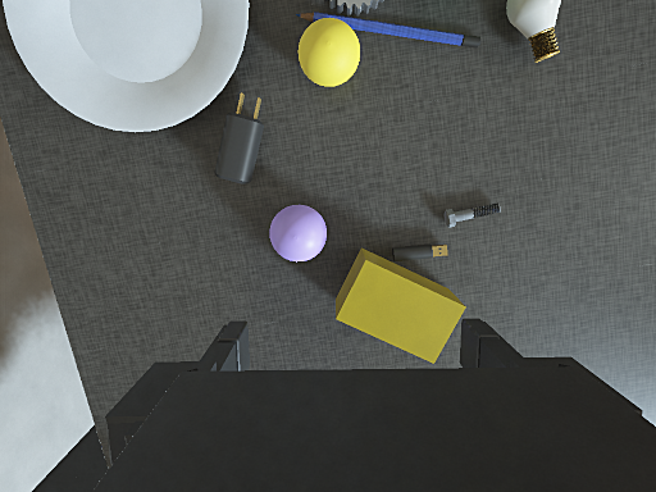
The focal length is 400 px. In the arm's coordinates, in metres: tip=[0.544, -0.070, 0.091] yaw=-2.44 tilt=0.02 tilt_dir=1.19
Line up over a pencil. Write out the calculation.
Pencil: at (400, 30)
Where the gripper would land: (344, 255)
Gap right in the image ≈ 0.041 m
Gap up in the image ≈ 0.166 m
Image right, in the arm's axes = (cos(yaw), sin(yaw)) = (cos(-2.44), sin(-2.44)) = (-0.764, -0.645)
Image up, in the arm's axes = (-sin(yaw), cos(yaw)) = (0.645, -0.764)
Move = gap right * image right + gap up * image up = 0.041 * (-0.764, -0.645) + 0.166 * (0.645, -0.764) = (0.076, -0.153) m
Target = tip + move = (0.544, -0.070) + (0.076, -0.153) = (0.620, -0.223) m
Distance to move = sqrt(0.076^2 + (-0.153)^2) = 0.171 m
Lined up to begin with (within 0.02 m)? 0.171 >= 0.02, so no
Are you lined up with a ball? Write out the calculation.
Ball: at (297, 233)
Where the gripper would land: (344, 255)
Gap right in the image ≈ -0.034 m
Gap up in the image ≈ 0.025 m
Image right, in the arm's axes = (cos(yaw), sin(yaw)) = (cos(-2.44), sin(-2.44)) = (-0.764, -0.645)
Image up, in the arm's axes = (-sin(yaw), cos(yaw)) = (0.645, -0.764)
Move = gap right * image right + gap up * image up = -0.034 * (-0.764, -0.645) + 0.025 * (0.645, -0.764) = (0.042, 0.003) m
Target = tip + move = (0.544, -0.070) + (0.042, 0.003) = (0.586, -0.067) m
Distance to move = sqrt(0.042^2 + 0.003^2) = 0.042 m
Lined up (within 0.02 m)? 0.042 >= 0.02, so no
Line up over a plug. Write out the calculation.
Plug: at (418, 251)
Where the gripper would land: (344, 255)
Gap right in the image ≈ 0.057 m
Gap up in the image ≈ 0.005 m
Image right, in the arm's axes = (cos(yaw), sin(yaw)) = (cos(-2.44), sin(-2.44)) = (-0.764, -0.645)
Image up, in the arm's axes = (-sin(yaw), cos(yaw)) = (0.645, -0.764)
Move = gap right * image right + gap up * image up = 0.057 * (-0.764, -0.645) + 0.005 * (0.645, -0.764) = (-0.040, -0.041) m
Target = tip + move = (0.544, -0.070) + (-0.040, -0.041) = (0.504, -0.111) m
Distance to move = sqrt((-0.040)^2 + (-0.041)^2) = 0.057 m
Lined up to begin with (within 0.02 m)? 0.057 >= 0.02, so no
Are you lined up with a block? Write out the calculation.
Block: at (397, 306)
Where the gripper would land: (344, 255)
Gap right in the image ≈ 0.036 m
Gap up in the image ≈ -0.028 m
Image right, in the arm's axes = (cos(yaw), sin(yaw)) = (cos(-2.44), sin(-2.44)) = (-0.764, -0.645)
Image up, in the arm's axes = (-sin(yaw), cos(yaw)) = (0.645, -0.764)
Move = gap right * image right + gap up * image up = 0.036 * (-0.764, -0.645) + (-0.028) * (0.645, -0.764) = (-0.046, -0.002) m
Target = tip + move = (0.544, -0.070) + (-0.046, -0.002) = (0.498, -0.072) m
Distance to move = sqrt((-0.046)^2 + (-0.002)^2) = 0.046 m
Lined up (within 0.02 m)? 0.046 >= 0.02, so no
